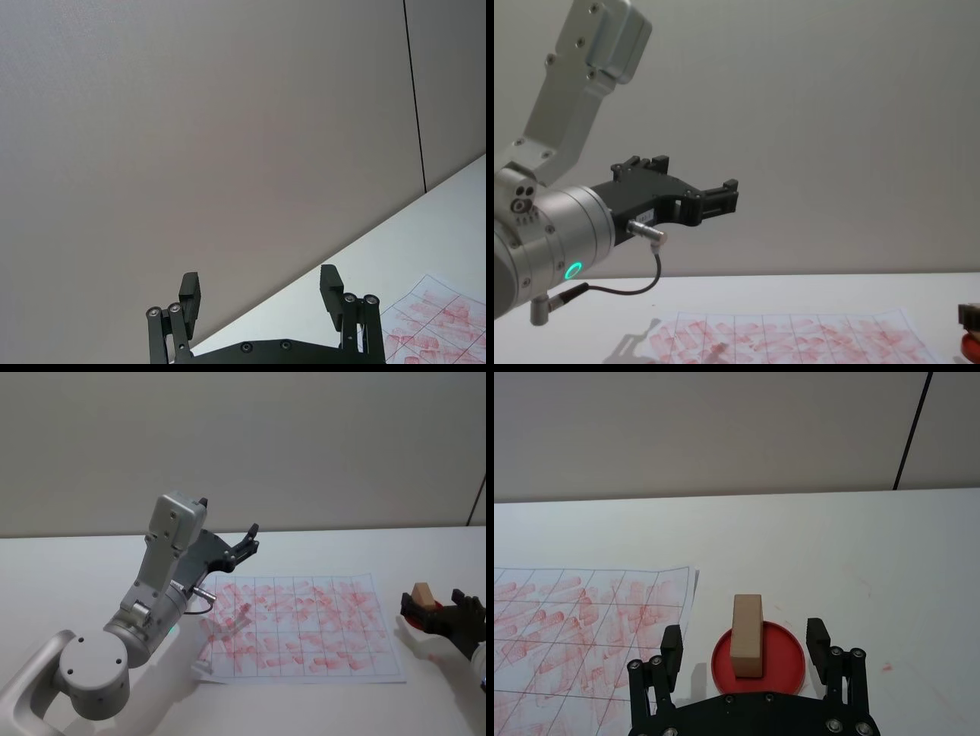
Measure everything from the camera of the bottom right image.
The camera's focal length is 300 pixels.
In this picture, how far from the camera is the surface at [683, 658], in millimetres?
224 millimetres
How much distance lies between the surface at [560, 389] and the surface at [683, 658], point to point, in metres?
0.272 metres
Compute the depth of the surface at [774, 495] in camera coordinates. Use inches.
13.4 inches
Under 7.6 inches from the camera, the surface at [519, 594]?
No
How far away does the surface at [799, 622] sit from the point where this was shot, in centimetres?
23.9 centimetres
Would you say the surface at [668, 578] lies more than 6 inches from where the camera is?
Yes
